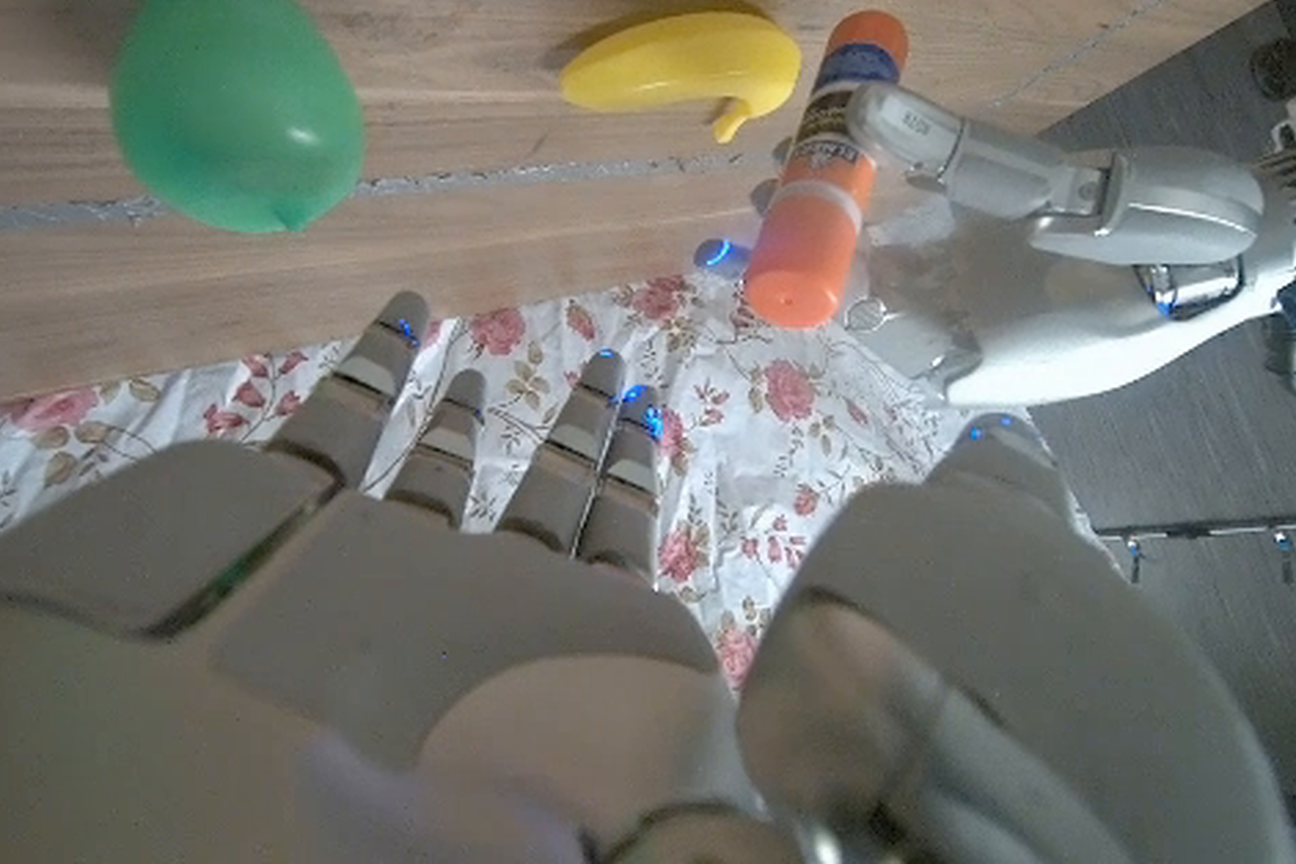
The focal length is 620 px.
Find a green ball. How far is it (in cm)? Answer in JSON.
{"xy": [235, 105], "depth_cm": 17.4}
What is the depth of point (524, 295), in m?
0.642
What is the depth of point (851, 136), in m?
0.180
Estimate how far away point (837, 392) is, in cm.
82.2
